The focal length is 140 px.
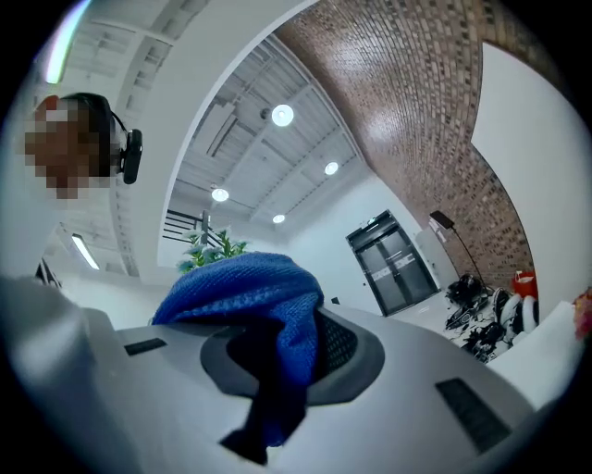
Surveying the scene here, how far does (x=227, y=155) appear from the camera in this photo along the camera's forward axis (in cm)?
399.7

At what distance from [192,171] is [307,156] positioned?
13.541 feet

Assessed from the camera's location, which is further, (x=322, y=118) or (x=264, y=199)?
(x=264, y=199)

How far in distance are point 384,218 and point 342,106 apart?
3.766m

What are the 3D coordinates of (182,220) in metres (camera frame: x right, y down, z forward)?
(-2.888, -0.304, 2.989)

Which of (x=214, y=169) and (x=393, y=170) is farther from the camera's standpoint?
(x=214, y=169)

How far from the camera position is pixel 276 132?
388.5cm

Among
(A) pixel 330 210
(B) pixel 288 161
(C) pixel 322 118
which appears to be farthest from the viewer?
(A) pixel 330 210

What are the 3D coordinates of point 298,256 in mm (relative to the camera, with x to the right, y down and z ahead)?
(110, 1104, 6303)

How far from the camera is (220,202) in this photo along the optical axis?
534.8 cm

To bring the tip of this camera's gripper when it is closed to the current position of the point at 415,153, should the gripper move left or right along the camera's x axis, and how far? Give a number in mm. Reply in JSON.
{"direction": "right", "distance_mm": 1940}

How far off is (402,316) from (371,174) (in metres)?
5.033

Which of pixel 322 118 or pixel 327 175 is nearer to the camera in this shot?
pixel 322 118

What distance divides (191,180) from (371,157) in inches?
246.70

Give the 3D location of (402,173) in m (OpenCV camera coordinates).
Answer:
(2.473, -1.368, 2.625)

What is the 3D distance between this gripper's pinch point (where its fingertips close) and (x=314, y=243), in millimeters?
5950

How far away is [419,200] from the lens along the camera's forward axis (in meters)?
2.619

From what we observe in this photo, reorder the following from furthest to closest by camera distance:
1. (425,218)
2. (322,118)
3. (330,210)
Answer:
(330,210), (322,118), (425,218)

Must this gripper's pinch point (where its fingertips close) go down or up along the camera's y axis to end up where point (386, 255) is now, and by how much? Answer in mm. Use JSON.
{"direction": "down", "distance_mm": 708}

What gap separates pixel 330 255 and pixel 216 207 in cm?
508.5

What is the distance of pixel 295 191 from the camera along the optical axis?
6.128 meters

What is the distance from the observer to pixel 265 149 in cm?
426.4

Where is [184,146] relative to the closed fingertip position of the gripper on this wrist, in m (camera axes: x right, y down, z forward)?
(-1.016, -0.843, 0.851)

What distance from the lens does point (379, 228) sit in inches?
177.99

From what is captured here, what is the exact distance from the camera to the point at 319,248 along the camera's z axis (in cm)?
576.2

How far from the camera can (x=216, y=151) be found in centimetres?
371.2

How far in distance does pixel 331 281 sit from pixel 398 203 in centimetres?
374.7
